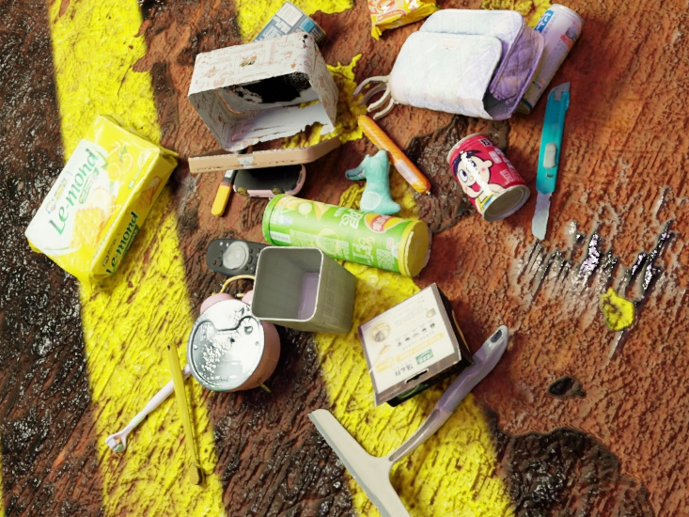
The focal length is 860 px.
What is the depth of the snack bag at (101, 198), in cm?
128.8
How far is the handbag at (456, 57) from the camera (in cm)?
107.6
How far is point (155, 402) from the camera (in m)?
1.151
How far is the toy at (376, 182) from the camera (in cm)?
113.1
